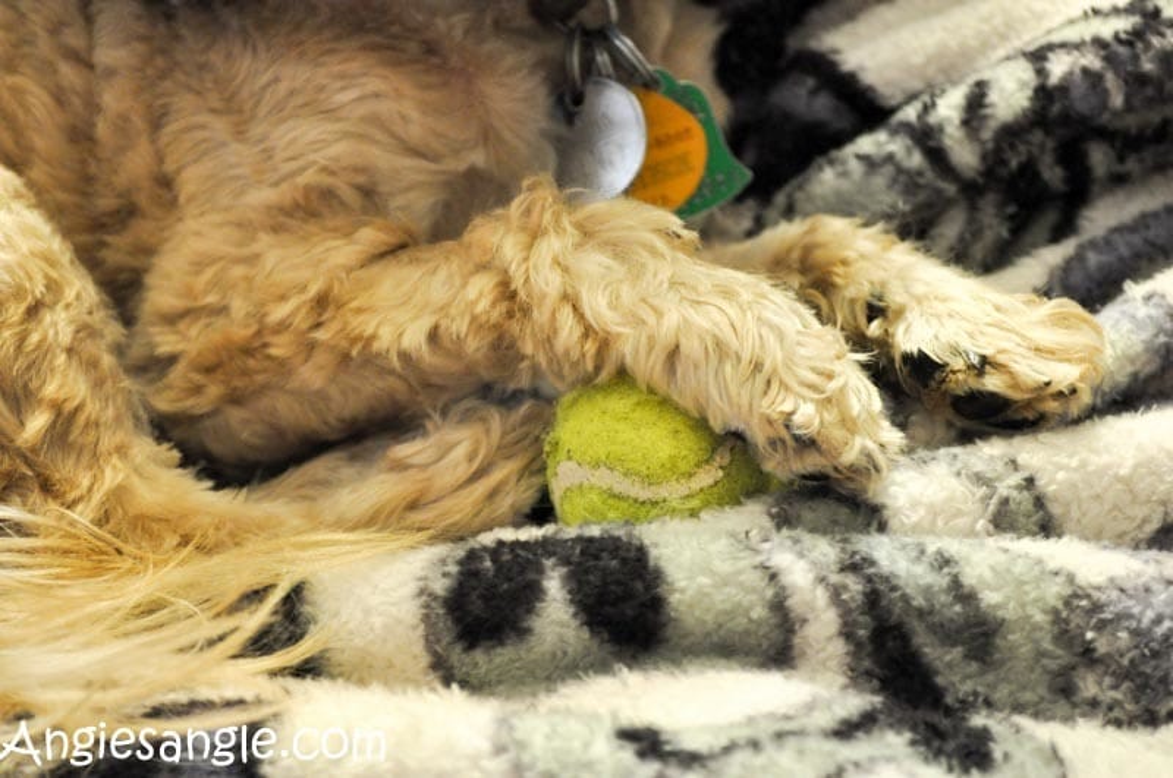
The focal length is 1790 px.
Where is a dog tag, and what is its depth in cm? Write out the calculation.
Position in the image: (685, 151)
Endpoints: (660, 69), (703, 211)
Size in the image = √((703 - 660)² + (211 - 69)²) = 148 px
Physical size ≈ 4.5 cm
Depth = focal length · physical size / size in the image = 1790 · 4.5 / 148 = 54.4 cm
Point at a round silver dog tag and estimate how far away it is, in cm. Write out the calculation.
Position in the image: (603, 139)
Endpoints: (593, 191), (616, 81)
Size in the image = √((616 - 593)² + (191 - 81)²) = 112 px
Physical size ≈ 3.3 cm
Depth = focal length · physical size / size in the image = 1790 · 3.3 / 112 = 52.7 cm
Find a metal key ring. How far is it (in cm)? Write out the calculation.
Position in the image: (575, 63)
Endpoints: (574, 24), (575, 106)
Size in the image = √((575 - 574)² + (106 - 24)²) = 82 px
Physical size ≈ 2.4 cm
Depth = focal length · physical size / size in the image = 1790 · 2.4 / 82 = 52.4 cm
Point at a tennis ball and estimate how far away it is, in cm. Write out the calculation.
Position in the image: (640, 459)
Endpoints: (546, 444), (777, 482)
Size in the image = √((777 - 546)² + (482 - 444)²) = 234 px
Physical size ≈ 5.8 cm
Depth = focal length · physical size / size in the image = 1790 · 5.8 / 234 = 44.4 cm
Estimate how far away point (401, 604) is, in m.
0.426
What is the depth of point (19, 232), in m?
0.485
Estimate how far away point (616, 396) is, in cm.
45.1
